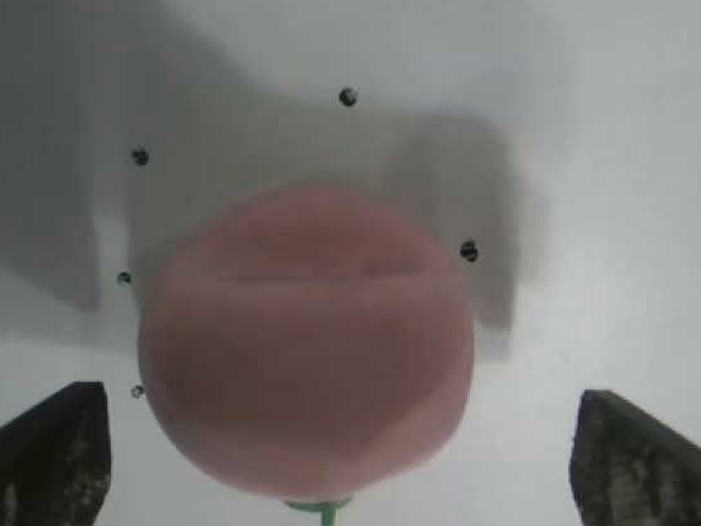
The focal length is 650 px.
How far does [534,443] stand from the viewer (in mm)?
171

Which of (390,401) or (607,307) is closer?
(390,401)

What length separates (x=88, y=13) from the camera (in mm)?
147

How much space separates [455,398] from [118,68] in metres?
0.10

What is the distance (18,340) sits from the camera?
163 mm

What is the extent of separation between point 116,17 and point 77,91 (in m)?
0.02

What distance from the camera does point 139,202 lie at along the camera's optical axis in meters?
0.16

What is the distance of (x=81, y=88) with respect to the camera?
15.0cm

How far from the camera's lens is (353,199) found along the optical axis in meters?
0.14

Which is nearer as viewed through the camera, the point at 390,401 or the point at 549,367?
the point at 390,401

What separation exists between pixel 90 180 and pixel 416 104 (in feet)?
0.26

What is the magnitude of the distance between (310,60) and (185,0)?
0.03 meters

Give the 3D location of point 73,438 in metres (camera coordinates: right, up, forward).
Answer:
(-0.044, -0.028, 0.104)

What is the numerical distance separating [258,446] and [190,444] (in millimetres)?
14

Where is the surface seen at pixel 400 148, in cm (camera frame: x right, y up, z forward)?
(1.2, 2.7, 15.4)

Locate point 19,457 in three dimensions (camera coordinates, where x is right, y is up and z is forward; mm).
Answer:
(-45, -27, 89)

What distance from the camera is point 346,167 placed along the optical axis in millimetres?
155

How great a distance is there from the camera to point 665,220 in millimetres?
159

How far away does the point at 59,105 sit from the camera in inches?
5.95

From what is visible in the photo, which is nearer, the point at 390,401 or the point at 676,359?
the point at 390,401

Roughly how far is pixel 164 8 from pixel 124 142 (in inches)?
1.24
